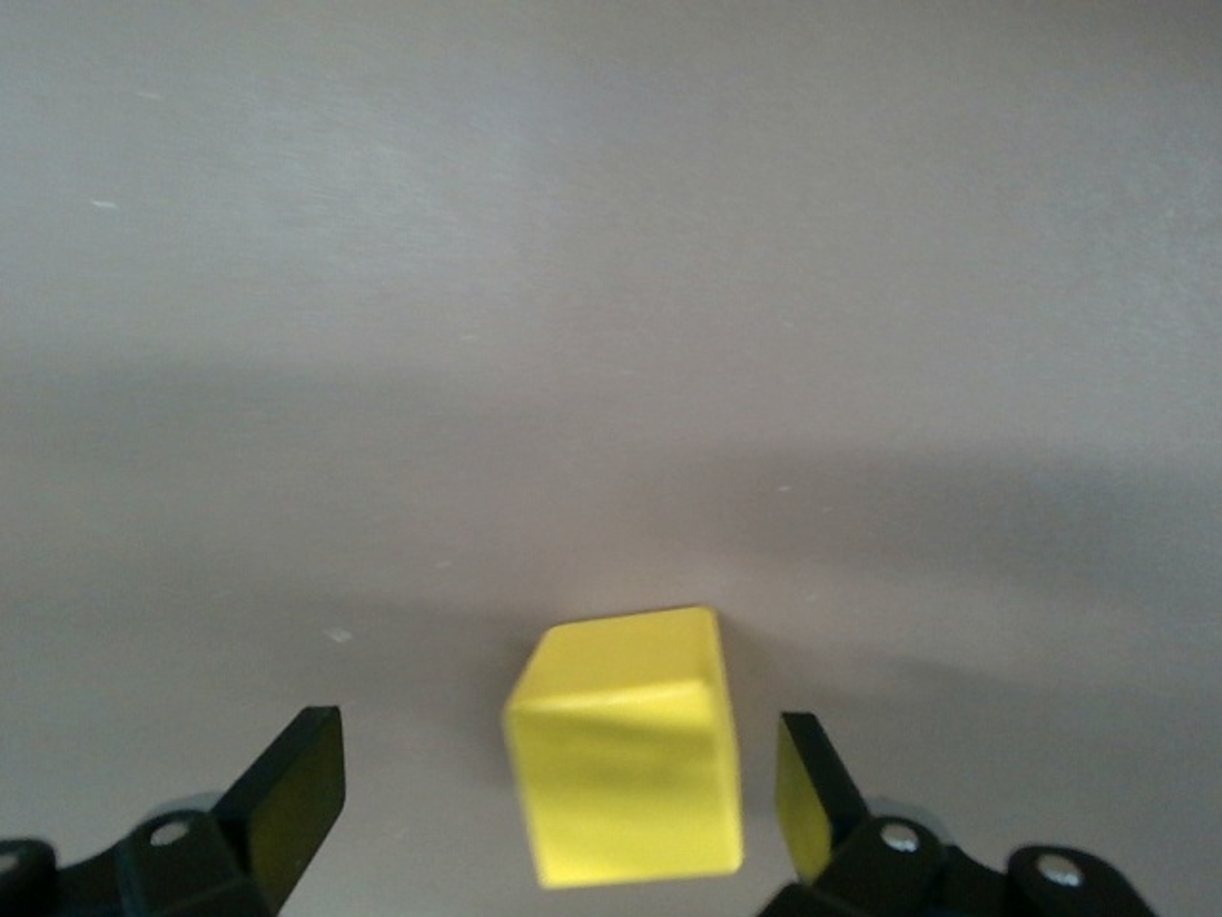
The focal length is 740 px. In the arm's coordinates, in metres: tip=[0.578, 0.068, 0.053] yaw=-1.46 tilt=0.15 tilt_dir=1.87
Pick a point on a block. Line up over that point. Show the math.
Block: pixel (621, 744)
Where the gripper would land: (571, 718)
Gap right in the image ≈ 0.011 m
Gap up in the image ≈ -0.006 m
Image right, in the arm's axes = (cos(yaw), sin(yaw)) = (cos(-1.46), sin(-1.46)) = (0.111, -0.994)
Image up, in the arm's axes = (-sin(yaw), cos(yaw)) = (0.994, 0.111)
Move = gap right × image right + gap up × image up = 0.011 × (0.111, -0.994) + (-0.006) × (0.994, 0.111) = (-0.005, -0.012) m
Goal = tip + move = (0.578, 0.068) + (-0.005, -0.012) = (0.573, 0.056) m
Length of the move = √((-0.005)² + (-0.012)²) = 0.013 m
Lined up to begin with (within 0.02 m)? 0.013 < 0.02, so yes
